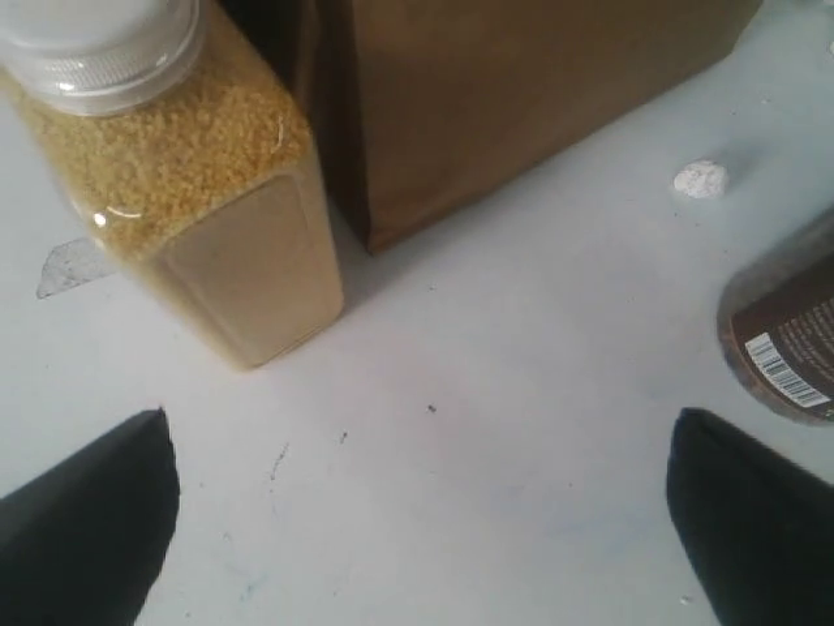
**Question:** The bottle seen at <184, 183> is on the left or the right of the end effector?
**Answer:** Left

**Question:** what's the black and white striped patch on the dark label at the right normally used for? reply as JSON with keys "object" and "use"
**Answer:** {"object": "barcode", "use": "scanning to identify a product, e.g. at checkout"}

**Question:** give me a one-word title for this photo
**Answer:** Containers

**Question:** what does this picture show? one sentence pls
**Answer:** A clear square bottle of yellowish-brown granules stands on a marked white surface beside a brown paper-like object, with a dark labelled container at the right and dark gripper fingers at the lower corners.

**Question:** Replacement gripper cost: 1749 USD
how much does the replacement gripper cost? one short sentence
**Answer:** The replacement gripper costs 1749 USD.

